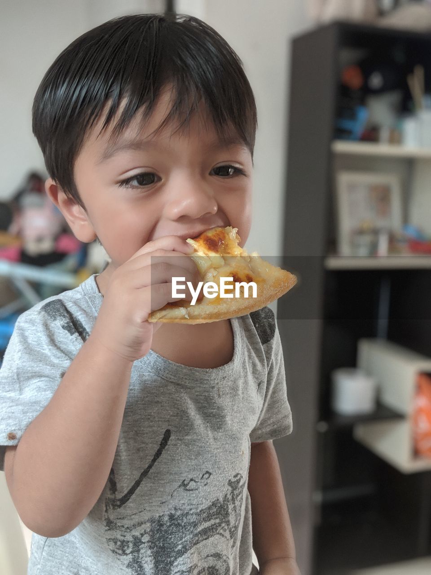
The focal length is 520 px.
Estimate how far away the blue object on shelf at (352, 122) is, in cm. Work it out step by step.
Edge pixels: (356, 106), (356, 140)
True size ≈ 7.5 cm
Apparent size = 140 − 106 = 34 px
Distance = focal length × true size / apparent size = 520 × 7.5 / 34 = 114.7 cm
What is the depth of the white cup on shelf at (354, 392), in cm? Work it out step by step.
Edge pixels: (353, 368), (353, 415)
True size ≈ 10.9 cm
Apparent size = 415 − 368 = 47 px
Distance = focal length × true size / apparent size = 520 × 10.9 / 47 = 120.6 cm
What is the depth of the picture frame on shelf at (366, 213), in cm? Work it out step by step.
Edge pixels: (365, 172), (365, 255)
True size ≈ 18.6 cm
Apparent size = 255 − 172 = 83 px
Distance = focal length × true size / apparent size = 520 × 18.6 / 83 = 116.5 cm
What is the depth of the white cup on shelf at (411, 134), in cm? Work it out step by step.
Edge pixels: (410, 116), (410, 148)
True size ≈ 7.1 cm
Apparent size = 148 − 116 = 32 px
Distance = focal length × true size / apparent size = 520 × 7.1 / 32 = 115.4 cm
